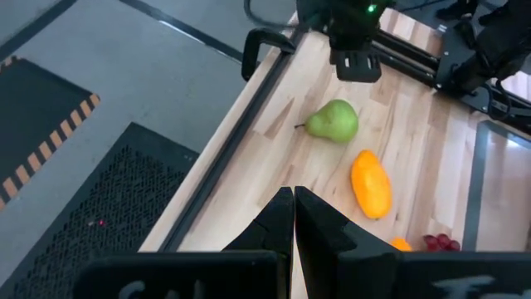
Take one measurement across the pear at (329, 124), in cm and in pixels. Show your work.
Real size ≈ 6.9 cm
Opposite edges: (319, 110), (342, 142)
Apparent size = √((342 − 319)² + (142 − 110)²) = 39 px
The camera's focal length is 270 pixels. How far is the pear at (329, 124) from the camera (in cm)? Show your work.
Distance = focal length × real size / apparent size = 270 × 6.9 / 39 = 47.8 cm
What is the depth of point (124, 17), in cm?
156.6
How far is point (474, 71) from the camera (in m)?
0.528
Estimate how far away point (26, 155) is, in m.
1.182
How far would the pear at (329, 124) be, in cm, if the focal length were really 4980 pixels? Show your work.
Distance = focal length × real size / apparent size = 4980 × 6.9 / 39 = 881.1 cm
